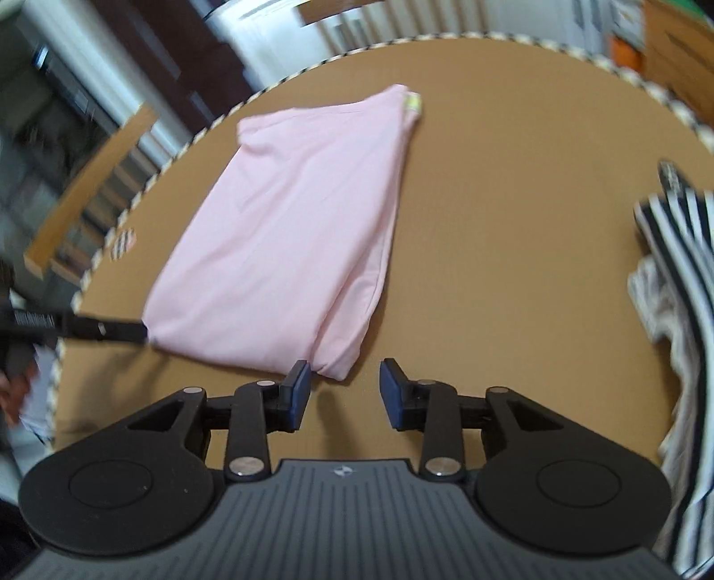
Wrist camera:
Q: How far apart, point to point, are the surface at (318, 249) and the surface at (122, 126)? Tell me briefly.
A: Roughly 70.2 cm.
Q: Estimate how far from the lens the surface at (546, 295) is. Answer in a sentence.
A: It's roughly 13.9 cm from the lens.
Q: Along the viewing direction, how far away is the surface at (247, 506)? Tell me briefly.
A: 4.4 cm from the camera.
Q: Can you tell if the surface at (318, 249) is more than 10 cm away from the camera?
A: yes
